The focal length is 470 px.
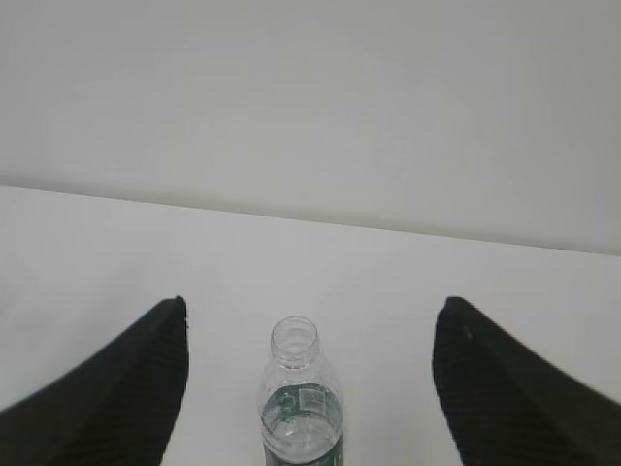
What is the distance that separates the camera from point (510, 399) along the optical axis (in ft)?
0.263

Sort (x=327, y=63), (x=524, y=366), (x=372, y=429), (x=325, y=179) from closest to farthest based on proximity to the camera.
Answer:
1. (x=524, y=366)
2. (x=372, y=429)
3. (x=327, y=63)
4. (x=325, y=179)

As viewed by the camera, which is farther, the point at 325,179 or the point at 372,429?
the point at 325,179

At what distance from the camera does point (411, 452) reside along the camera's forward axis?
0.401 meters

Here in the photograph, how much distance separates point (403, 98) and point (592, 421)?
0.466 m

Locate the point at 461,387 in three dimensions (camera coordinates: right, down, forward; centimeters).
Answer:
(3.2, 3.7, 10.2)

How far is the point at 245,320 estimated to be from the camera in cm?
50.8

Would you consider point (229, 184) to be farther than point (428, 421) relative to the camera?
Yes

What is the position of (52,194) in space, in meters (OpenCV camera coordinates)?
(-0.372, -0.030, 0.687)

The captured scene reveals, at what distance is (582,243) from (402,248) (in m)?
0.217

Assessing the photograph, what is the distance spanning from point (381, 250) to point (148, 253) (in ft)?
0.940

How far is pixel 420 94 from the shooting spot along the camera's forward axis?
0.496m

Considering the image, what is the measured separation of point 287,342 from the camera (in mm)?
292

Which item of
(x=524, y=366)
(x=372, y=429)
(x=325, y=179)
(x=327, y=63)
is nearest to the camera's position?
(x=524, y=366)

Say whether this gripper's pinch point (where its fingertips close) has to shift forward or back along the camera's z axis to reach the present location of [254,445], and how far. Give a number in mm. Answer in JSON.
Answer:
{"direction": "forward", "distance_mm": 288}

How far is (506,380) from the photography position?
0.269ft

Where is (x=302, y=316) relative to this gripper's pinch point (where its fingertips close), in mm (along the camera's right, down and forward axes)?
(-10, 82, 390)

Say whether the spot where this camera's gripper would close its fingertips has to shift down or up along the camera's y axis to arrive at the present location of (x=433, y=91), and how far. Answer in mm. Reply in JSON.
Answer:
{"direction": "up", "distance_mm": 153}

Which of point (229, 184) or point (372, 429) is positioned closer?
point (372, 429)

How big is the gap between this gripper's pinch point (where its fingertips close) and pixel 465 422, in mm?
43

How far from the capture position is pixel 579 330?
0.488 metres

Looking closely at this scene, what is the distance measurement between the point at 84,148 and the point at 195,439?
41.9 cm

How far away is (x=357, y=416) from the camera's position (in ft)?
1.398

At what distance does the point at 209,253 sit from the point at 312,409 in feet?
0.986

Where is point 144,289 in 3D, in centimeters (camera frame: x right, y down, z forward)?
(-19.2, 8.4, 54.5)

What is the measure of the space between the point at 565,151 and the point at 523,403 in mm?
501

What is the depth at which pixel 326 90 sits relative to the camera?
20.30 inches
